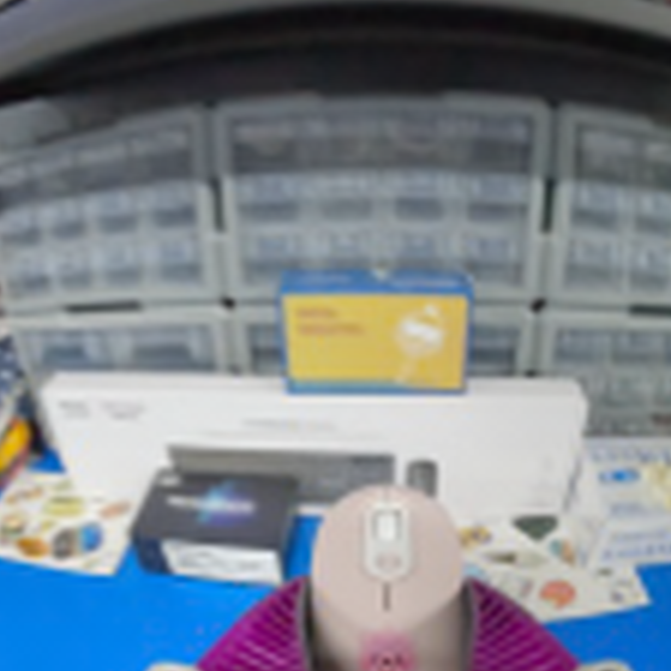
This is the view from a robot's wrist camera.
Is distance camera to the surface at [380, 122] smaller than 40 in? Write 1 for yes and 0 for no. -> 1
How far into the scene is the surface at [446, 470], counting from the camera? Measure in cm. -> 46.8 cm
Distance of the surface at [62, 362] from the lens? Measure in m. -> 0.553 m
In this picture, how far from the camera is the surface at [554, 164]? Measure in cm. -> 40.7 cm
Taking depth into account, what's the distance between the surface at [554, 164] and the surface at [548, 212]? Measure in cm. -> 4.4 cm
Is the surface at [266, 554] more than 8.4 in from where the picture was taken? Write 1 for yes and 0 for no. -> 1
